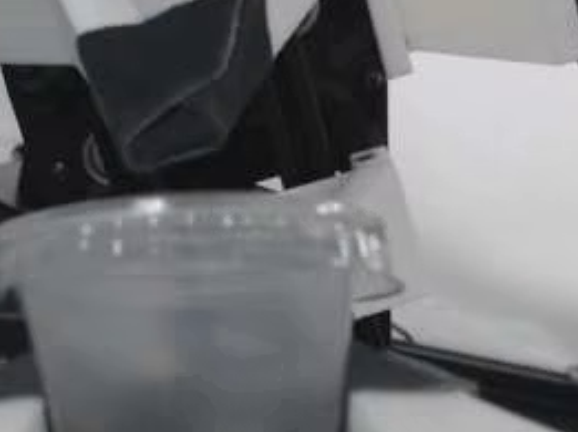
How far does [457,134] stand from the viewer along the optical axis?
0.822m

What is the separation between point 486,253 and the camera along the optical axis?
0.839 meters

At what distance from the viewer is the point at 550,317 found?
0.844m

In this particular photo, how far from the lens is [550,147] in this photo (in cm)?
82.0

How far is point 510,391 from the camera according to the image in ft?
2.510
